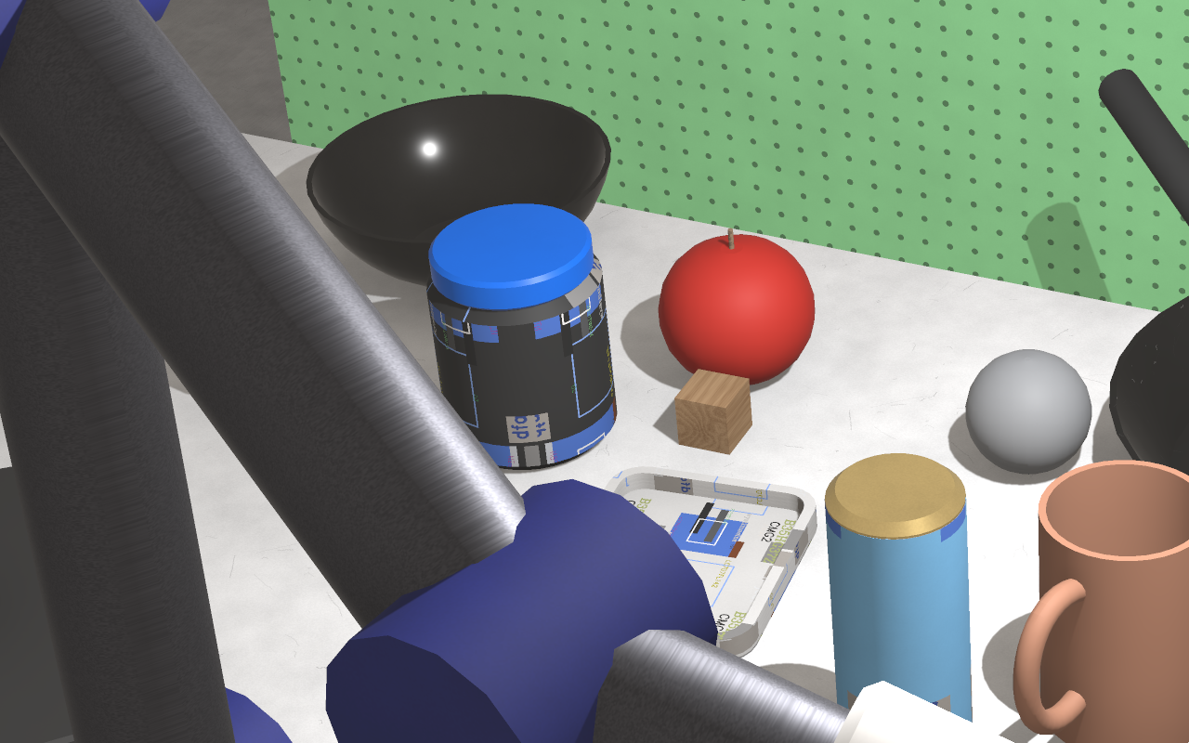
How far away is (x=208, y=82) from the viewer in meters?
3.889

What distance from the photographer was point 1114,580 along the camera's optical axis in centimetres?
109.0

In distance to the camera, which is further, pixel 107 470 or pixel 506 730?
pixel 107 470

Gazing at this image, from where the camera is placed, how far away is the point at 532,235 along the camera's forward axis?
4.345 ft

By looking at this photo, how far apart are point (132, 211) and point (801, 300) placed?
0.729 m

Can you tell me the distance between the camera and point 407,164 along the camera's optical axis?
1.559 metres

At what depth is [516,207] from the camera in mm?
1348

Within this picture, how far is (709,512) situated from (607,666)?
688 mm

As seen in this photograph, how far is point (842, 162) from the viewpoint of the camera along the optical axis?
1896 millimetres

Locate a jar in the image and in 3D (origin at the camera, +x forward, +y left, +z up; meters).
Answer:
[523,333], at (1.300, 0.032, 0.017)

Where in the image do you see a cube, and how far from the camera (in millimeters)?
(713, 411), 1333 millimeters

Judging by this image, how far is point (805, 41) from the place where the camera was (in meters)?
1.860

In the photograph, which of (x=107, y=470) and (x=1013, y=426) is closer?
(x=107, y=470)

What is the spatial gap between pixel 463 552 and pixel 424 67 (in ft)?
4.720

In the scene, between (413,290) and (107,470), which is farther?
(413,290)

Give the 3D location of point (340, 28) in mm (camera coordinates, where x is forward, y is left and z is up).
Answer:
(2057, 183, 247)

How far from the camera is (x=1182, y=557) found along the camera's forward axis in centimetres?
108.9

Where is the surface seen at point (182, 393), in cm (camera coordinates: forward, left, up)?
(143.3, 20.6, -1.1)
